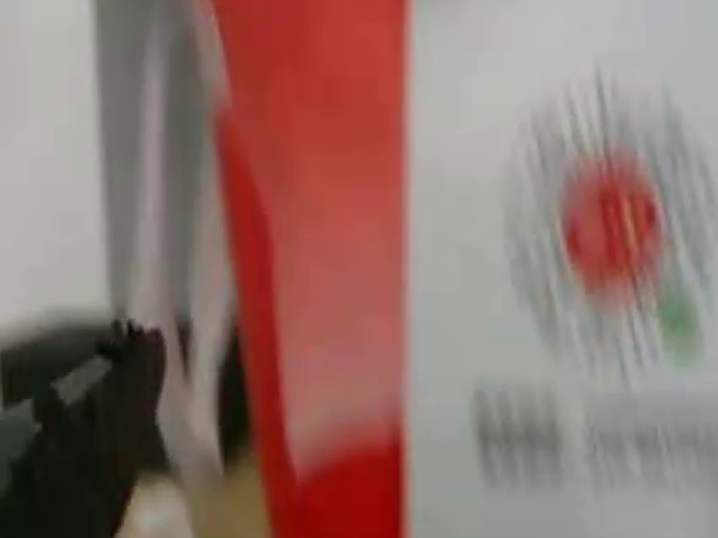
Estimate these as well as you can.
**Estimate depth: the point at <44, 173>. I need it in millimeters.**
911 millimeters

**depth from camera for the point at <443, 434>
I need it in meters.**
0.177 meters

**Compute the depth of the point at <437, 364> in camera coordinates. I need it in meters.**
0.177 meters

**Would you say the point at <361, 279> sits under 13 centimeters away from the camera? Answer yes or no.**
no

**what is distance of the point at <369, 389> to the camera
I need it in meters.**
0.183 meters

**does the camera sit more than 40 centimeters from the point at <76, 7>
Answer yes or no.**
yes

